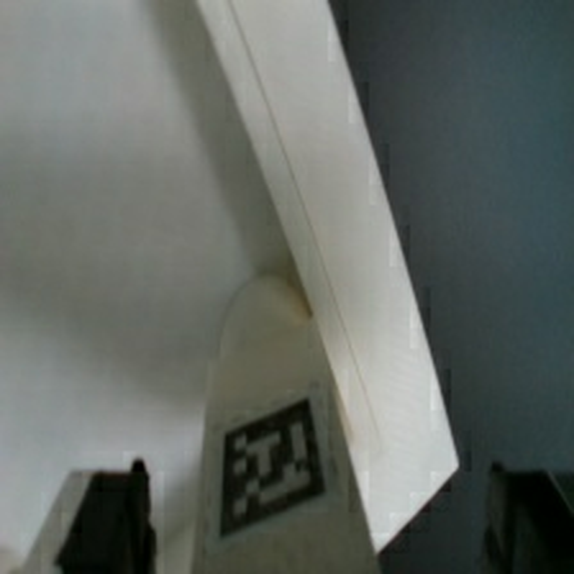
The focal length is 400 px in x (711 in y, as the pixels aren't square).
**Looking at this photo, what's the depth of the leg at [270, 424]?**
9.2 cm

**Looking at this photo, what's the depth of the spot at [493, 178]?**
14.5 cm

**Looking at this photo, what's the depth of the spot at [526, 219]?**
14.9 cm

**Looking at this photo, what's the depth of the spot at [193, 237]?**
13.0 cm

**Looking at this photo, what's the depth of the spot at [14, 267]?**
12.5 cm

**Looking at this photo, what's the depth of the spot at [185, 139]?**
12.4 cm

